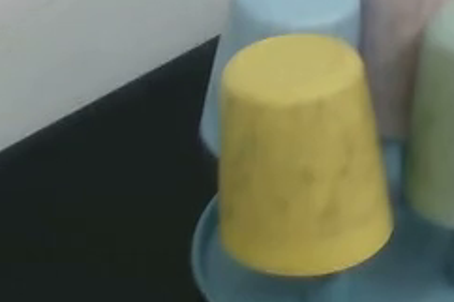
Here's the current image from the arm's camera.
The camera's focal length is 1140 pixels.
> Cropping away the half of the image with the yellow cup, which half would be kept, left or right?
left
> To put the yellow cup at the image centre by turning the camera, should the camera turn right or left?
right
